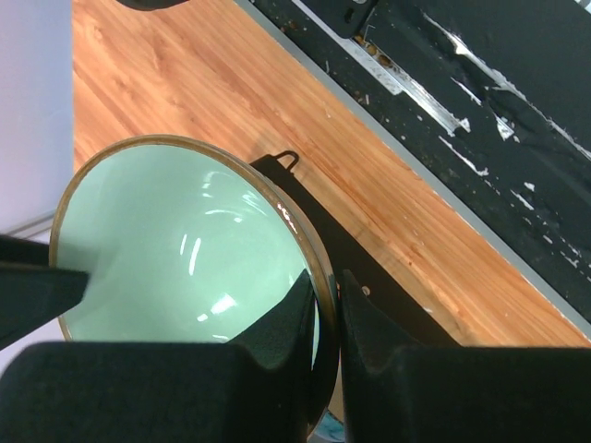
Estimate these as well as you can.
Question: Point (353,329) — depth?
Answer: 3.4 in

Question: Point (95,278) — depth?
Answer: 6.6 in

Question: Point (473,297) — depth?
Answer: 13.3 in

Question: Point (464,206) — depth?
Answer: 12.1 in

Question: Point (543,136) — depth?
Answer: 9.7 in

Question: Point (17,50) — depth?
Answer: 22.5 in

